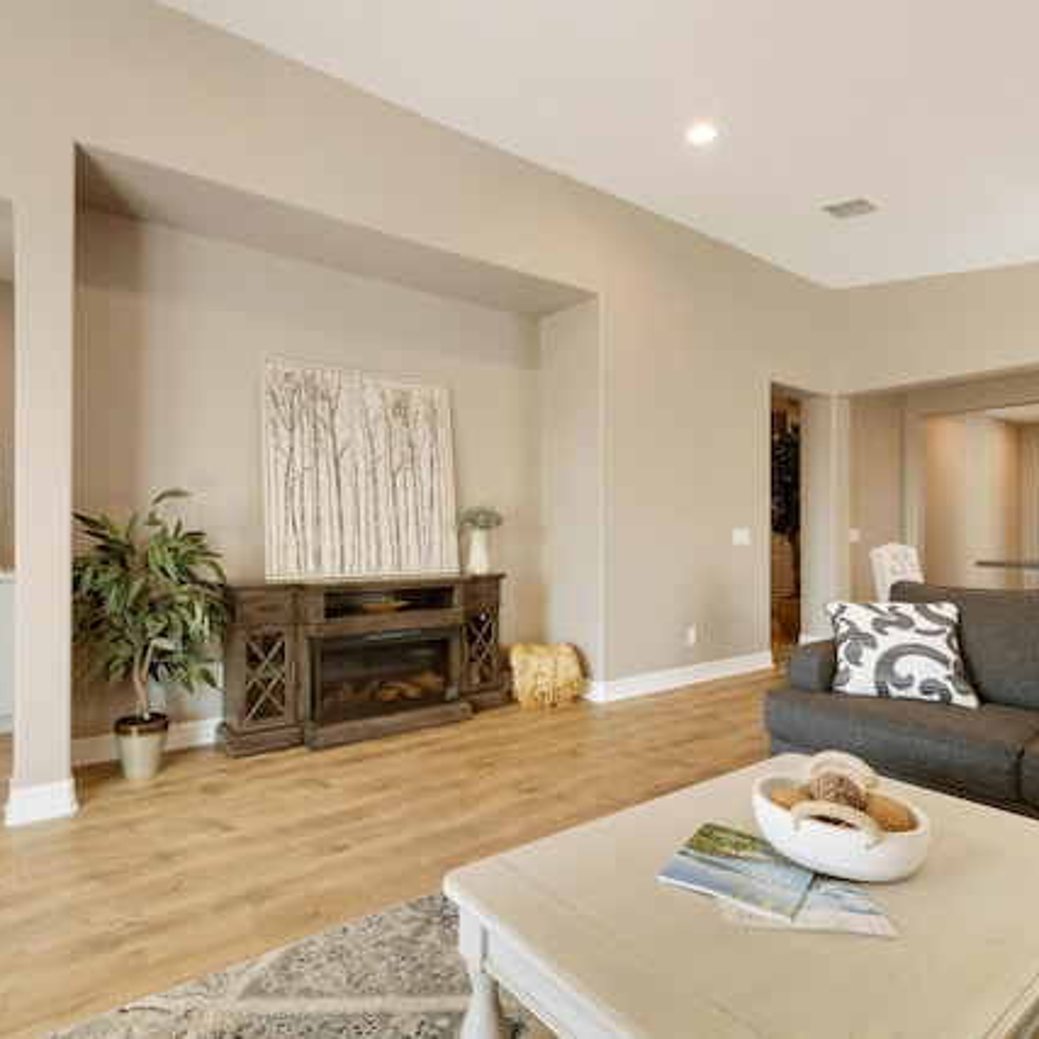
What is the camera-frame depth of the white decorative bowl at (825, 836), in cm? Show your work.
Opposite edges: (752, 812), (931, 844)
True span across the line of sight ~ 34.1 cm
Span in pixels = sqrt((931 - 752)**2 + (844 - 812)**2) = 182 px
Focal length ~ 670 px
Distance = focal length * true span / span in pixels = 670 * 34.1 / 182 = 125.5 cm
